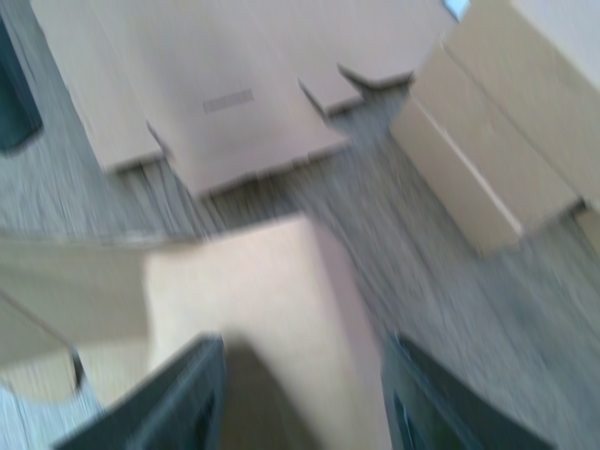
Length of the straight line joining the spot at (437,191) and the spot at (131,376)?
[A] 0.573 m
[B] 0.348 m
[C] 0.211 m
[B] 0.348 m
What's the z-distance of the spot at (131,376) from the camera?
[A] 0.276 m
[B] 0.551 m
[A] 0.276 m
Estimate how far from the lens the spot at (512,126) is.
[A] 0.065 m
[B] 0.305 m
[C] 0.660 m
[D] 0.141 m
[B] 0.305 m
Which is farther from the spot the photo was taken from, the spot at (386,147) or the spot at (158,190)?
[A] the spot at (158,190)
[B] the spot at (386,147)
[B] the spot at (386,147)
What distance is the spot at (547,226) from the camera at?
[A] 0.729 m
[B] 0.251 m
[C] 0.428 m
[C] 0.428 m
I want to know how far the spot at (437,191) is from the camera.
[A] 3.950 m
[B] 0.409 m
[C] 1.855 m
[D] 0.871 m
[B] 0.409 m
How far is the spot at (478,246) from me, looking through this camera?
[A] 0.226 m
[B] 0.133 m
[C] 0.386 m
[C] 0.386 m
